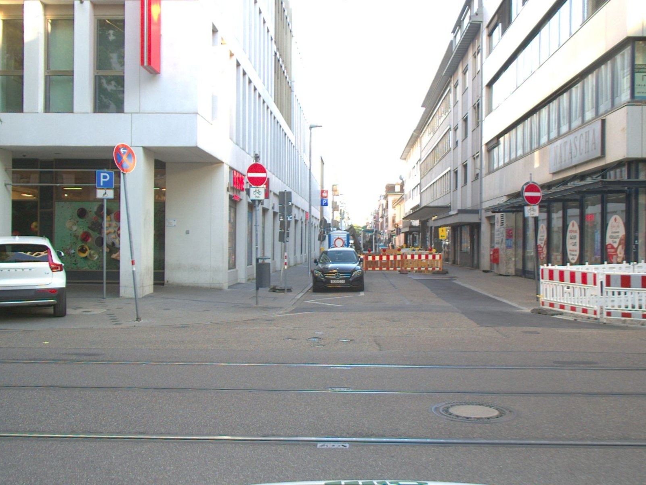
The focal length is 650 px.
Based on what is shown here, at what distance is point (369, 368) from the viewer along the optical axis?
8.18m

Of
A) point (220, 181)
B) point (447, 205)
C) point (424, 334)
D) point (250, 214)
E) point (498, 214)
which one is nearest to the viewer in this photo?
point (424, 334)

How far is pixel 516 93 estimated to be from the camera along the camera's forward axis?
94.4ft

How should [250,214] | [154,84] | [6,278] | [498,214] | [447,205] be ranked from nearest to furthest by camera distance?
1. [6,278]
2. [154,84]
3. [250,214]
4. [498,214]
5. [447,205]

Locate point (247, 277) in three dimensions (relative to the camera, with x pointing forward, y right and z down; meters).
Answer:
(26.52, -3.04, 1.34)

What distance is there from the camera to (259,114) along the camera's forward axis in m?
28.4

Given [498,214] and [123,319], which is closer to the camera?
[123,319]

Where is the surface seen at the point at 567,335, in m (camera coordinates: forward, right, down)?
(11.24, 4.25, 1.54)

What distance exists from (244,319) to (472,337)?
5.24 meters

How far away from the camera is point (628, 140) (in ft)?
55.5

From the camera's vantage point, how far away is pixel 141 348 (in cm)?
991

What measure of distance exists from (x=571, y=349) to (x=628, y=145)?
942 centimetres

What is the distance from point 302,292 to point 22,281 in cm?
1056

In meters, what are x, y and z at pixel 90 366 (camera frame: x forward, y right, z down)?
(8.32, -2.93, 1.49)

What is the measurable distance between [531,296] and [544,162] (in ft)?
21.8

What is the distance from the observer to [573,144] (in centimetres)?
2093

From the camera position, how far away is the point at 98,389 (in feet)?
23.3

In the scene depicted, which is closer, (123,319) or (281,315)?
(123,319)

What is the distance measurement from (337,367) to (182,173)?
13764mm

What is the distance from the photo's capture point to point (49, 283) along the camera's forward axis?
13.5 metres

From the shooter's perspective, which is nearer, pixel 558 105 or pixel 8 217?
pixel 8 217

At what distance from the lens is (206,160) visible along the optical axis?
20071 millimetres

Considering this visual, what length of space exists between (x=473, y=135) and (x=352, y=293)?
21.8 m
